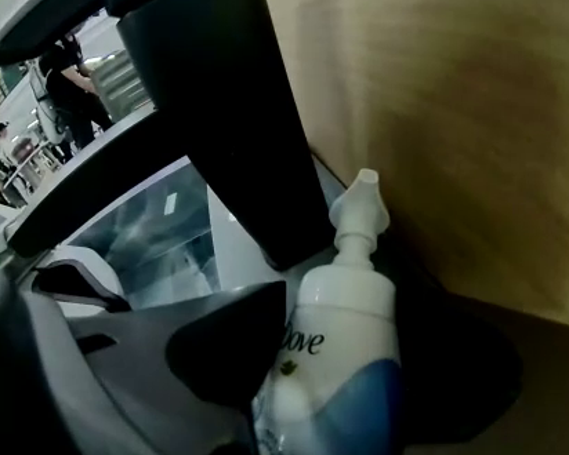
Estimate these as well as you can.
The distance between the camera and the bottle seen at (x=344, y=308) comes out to 3 inches.
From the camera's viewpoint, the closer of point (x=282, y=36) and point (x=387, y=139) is point (x=387, y=139).
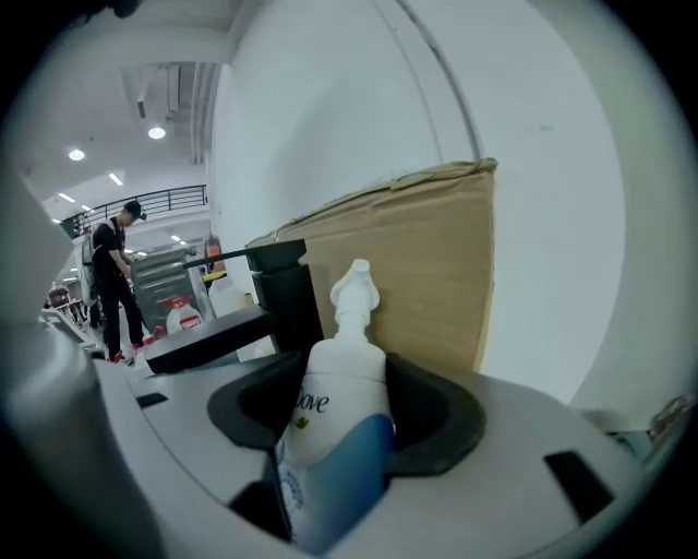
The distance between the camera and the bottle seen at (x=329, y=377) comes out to 3 inches.
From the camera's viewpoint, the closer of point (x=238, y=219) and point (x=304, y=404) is point (x=304, y=404).
